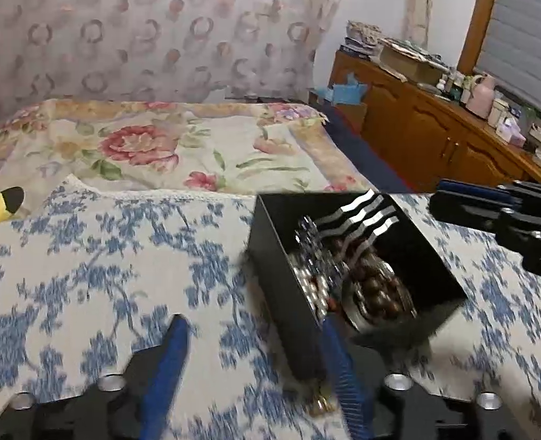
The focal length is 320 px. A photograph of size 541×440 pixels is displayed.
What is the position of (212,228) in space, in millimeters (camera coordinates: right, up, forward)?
(-52, -7, 288)

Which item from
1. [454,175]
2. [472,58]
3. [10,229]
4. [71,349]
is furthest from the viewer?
[472,58]

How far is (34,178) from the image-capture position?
2.215 ft

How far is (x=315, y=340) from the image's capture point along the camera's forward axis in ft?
0.528

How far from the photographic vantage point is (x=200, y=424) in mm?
155

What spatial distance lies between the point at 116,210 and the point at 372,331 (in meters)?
0.242

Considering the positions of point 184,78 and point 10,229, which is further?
point 184,78

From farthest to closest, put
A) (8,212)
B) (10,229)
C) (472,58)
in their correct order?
(472,58), (8,212), (10,229)

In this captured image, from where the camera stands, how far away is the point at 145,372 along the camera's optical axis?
0.075 meters

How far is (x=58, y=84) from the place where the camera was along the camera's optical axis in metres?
1.485

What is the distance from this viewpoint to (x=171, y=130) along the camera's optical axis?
41.43 inches

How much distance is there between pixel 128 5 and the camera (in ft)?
4.551

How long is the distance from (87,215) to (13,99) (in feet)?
6.362

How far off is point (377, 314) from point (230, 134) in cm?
98.1

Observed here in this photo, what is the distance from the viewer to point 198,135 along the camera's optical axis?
1061 mm

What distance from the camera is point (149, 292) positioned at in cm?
22.0

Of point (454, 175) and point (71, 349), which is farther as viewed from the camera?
point (454, 175)

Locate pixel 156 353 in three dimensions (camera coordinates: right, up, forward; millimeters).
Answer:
(-34, -39, 85)

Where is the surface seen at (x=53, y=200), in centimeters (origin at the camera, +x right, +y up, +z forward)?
(-44.0, 4.7, 54.4)

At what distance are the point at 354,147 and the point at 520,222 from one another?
1138 millimetres

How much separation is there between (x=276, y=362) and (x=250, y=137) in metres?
0.998

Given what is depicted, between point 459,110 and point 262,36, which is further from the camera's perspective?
point 262,36

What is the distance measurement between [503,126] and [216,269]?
1540 mm
